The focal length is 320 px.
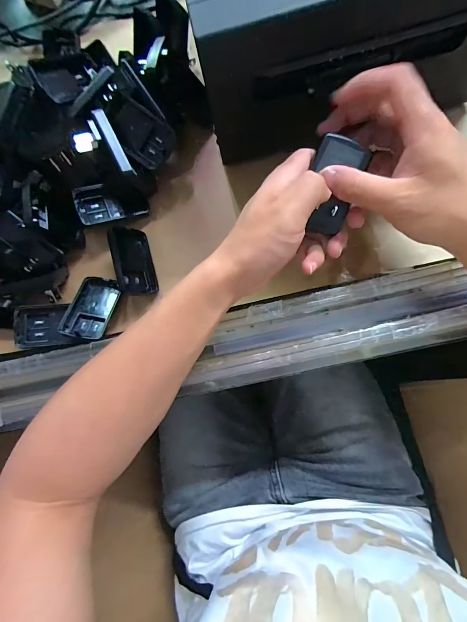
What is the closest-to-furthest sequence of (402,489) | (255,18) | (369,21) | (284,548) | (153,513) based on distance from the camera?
(255,18) → (369,21) → (284,548) → (402,489) → (153,513)

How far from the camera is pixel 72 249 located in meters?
0.343

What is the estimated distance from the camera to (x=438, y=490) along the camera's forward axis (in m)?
0.464

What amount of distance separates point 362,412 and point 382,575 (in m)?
0.208

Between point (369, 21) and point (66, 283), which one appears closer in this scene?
point (369, 21)

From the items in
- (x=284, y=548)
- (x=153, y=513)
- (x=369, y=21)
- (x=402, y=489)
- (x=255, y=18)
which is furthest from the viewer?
(x=153, y=513)

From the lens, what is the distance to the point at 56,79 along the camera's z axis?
319 millimetres

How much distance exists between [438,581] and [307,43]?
0.434 m

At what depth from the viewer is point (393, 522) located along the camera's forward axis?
38.5cm

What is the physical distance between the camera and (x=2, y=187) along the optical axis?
1.023 ft

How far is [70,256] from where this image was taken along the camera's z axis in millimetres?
342

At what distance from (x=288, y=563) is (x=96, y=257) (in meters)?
0.366

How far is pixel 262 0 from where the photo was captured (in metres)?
0.201

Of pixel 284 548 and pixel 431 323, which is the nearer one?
pixel 431 323

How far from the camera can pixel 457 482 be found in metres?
0.435

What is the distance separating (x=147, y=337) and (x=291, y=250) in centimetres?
11.8

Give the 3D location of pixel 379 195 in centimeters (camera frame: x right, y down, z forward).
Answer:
(10.2, -8.1, 22.1)

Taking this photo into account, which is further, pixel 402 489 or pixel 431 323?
pixel 402 489

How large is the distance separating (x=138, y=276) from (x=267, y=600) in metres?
0.301

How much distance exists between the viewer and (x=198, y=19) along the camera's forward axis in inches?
7.87

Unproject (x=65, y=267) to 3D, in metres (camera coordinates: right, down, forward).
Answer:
(-0.180, -0.046, 0.340)

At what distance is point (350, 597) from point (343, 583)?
0.011m

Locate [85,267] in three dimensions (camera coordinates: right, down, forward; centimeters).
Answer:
(-16.7, -4.9, 35.7)
